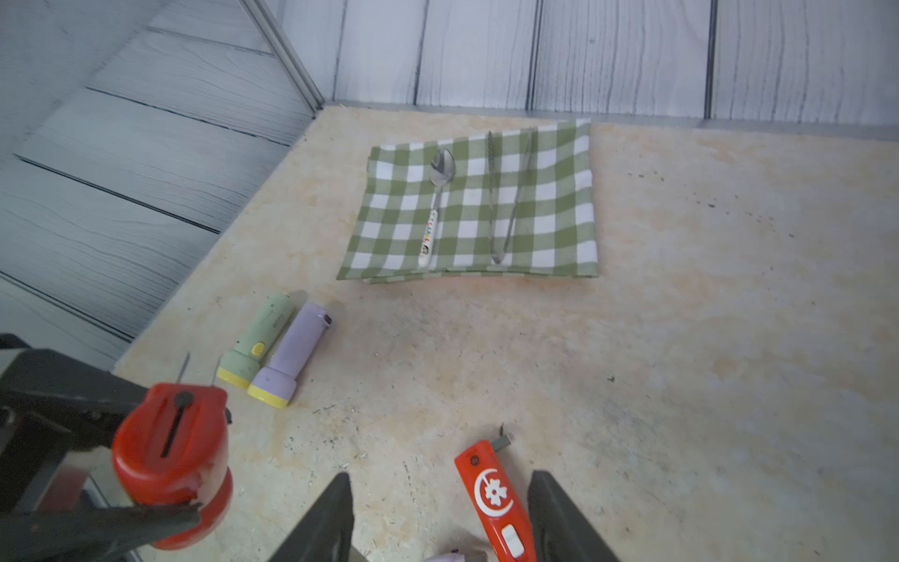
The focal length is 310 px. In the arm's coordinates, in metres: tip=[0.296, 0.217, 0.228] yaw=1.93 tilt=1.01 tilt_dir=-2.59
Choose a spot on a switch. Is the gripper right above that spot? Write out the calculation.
Switch: pixel (507, 531)
Spot straight below the gripper: (514, 488)
Error right in the image ≈ -0.007 m
Error up in the image ≈ -0.026 m
Image right, in the arm's axes = (cos(yaw), sin(yaw)) = (cos(1.93), sin(1.93)) = (-0.352, 0.936)
Image up, in the arm's axes = (-sin(yaw), cos(yaw)) = (-0.936, -0.352)
Move = error right × image right + error up × image up = -0.007 × (-0.352, 0.936) + (-0.026) × (-0.936, -0.352) = (0.027, 0.003) m
New position = tip + move = (0.296, 0.217) + (0.027, 0.003) = (0.323, 0.220) m
Distance to move = √(0.027² + 0.003²) = 0.027 m
Lined up (within 0.02 m)? 0.027 ≥ 0.02, so no
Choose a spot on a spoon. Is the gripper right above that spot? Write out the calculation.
Spoon: pixel (441, 165)
Spot straight below the gripper: (514, 488)
Error right in the image ≈ -0.061 m
Error up in the image ≈ 0.358 m
Image right, in the arm's axes = (cos(yaw), sin(yaw)) = (cos(1.93), sin(1.93)) = (-0.352, 0.936)
Image up, in the arm's axes = (-sin(yaw), cos(yaw)) = (-0.936, -0.352)
Move = error right × image right + error up × image up = -0.061 × (-0.352, 0.936) + 0.358 × (-0.936, -0.352) = (-0.314, -0.183) m
New position = tip + move = (0.296, 0.217) + (-0.314, -0.183) = (-0.018, 0.034) m
Distance to move = √((-0.314)² + (-0.183)²) = 0.363 m
Lined up (within 0.02 m)? 0.363 ≥ 0.02, so no
